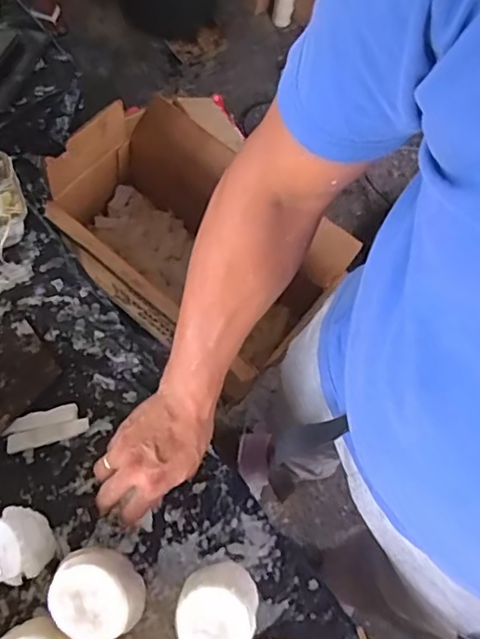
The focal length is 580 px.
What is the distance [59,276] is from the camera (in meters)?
0.71

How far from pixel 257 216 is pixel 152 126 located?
580 millimetres

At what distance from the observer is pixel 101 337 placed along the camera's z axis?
69.1 cm

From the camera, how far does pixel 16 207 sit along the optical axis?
26.96 inches

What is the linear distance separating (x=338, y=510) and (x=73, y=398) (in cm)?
81.7

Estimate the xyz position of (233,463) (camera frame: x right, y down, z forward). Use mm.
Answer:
(-23, 307, 1308)

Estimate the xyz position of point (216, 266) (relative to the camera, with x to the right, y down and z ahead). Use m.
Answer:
(-0.022, -0.045, 0.478)

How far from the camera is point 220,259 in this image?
473 millimetres

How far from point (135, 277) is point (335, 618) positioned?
0.48 meters

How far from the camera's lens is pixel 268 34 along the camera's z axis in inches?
70.07

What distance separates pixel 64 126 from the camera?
79.1 centimetres

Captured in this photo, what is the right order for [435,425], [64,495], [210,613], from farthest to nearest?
[64,495]
[210,613]
[435,425]

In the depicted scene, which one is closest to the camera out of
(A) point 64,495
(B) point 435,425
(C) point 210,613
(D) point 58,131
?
(B) point 435,425

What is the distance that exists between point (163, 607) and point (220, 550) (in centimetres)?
7.8

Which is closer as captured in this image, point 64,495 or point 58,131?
point 64,495

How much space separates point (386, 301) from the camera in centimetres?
36.2

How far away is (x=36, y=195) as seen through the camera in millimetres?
817

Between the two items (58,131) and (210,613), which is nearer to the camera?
(210,613)

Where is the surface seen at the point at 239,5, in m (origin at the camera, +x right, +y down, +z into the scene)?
(-0.009, -0.986, 1.749)

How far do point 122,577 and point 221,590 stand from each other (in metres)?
0.09

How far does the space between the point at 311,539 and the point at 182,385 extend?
0.87 m

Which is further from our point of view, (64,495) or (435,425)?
(64,495)

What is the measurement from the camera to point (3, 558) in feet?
1.74
